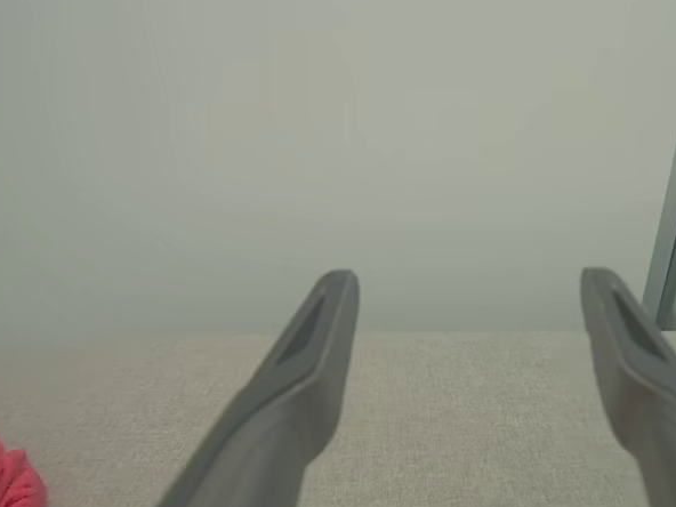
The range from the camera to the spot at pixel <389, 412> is 0.332 metres.
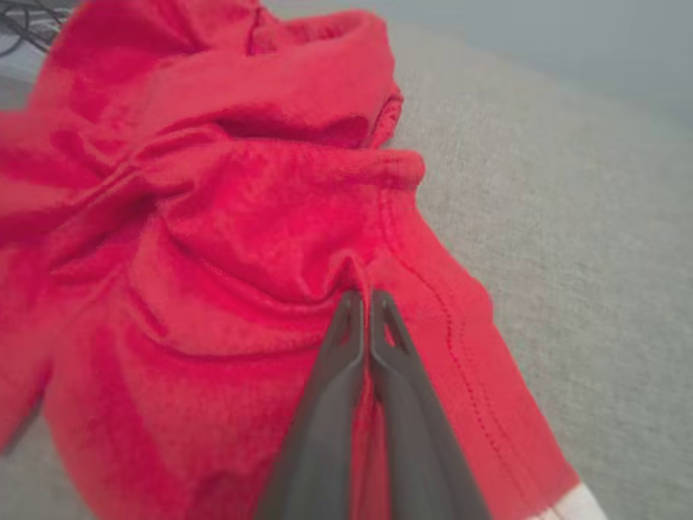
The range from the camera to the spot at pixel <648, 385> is 0.113 metres.
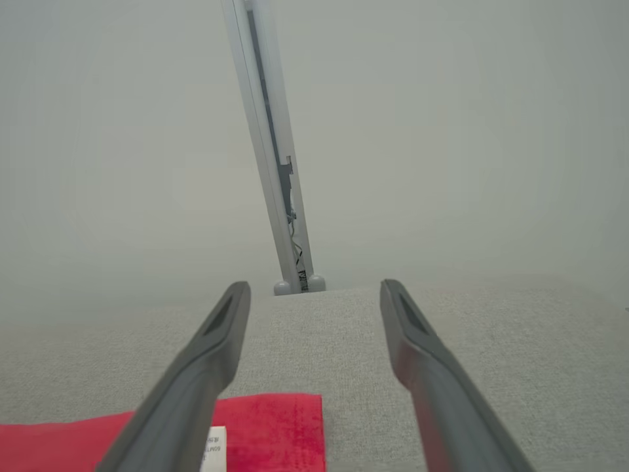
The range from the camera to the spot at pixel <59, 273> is 0.721 metres.
